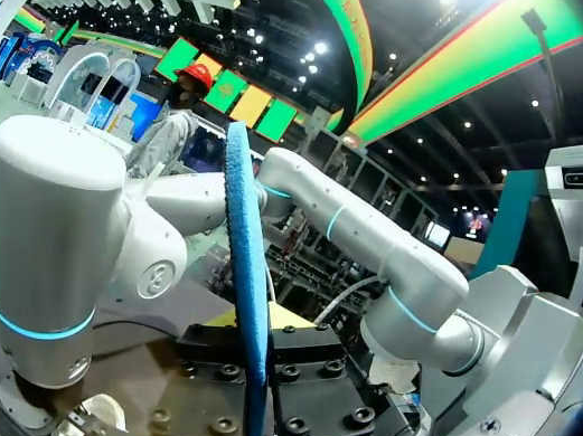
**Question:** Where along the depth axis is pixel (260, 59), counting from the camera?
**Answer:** 6293 millimeters

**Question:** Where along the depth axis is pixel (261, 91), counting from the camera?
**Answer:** 6842 millimeters

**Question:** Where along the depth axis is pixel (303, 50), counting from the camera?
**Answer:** 5054 millimeters

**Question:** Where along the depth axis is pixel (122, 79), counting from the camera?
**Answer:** 3952 millimeters

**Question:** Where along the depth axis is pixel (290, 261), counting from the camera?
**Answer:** 2436 millimeters

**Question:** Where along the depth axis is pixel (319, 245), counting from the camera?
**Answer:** 2479 millimeters

